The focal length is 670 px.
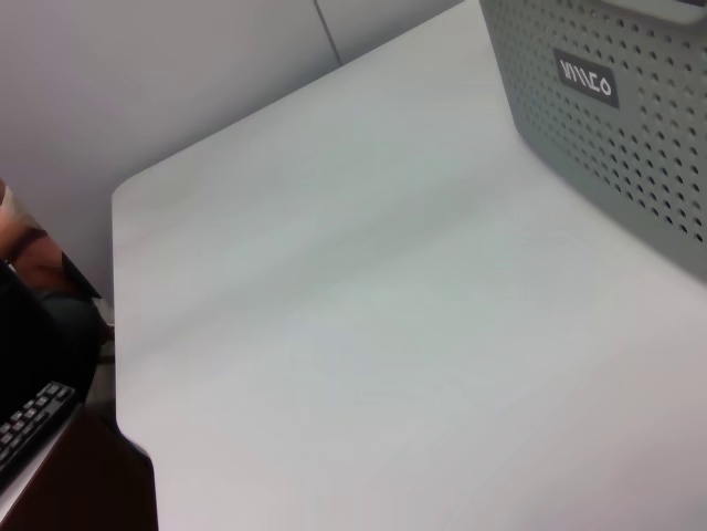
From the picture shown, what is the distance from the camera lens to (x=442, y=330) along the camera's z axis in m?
0.401

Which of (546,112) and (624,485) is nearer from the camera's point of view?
(624,485)

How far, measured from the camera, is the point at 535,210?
1.469 ft

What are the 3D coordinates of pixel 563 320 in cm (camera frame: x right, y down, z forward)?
(11.2, 2.8, 37.1)

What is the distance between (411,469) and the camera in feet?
1.108

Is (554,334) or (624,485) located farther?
(554,334)

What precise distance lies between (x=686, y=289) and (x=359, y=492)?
20.1 cm

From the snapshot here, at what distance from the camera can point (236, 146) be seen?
706 millimetres

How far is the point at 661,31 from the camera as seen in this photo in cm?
26.8

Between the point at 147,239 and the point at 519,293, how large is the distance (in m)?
0.378

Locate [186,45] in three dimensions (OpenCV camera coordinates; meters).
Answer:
(-0.183, -0.235, 0.710)

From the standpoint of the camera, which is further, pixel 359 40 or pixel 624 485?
pixel 359 40

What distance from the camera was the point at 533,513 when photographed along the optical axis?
0.298 meters

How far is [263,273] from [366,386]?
16.1 cm

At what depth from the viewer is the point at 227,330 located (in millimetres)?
482

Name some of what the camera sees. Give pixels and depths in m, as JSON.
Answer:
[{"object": "keyboard", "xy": [28, 425], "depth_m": 0.802}]

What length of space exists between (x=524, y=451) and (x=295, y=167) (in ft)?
1.233

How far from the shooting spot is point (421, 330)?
1.336 ft
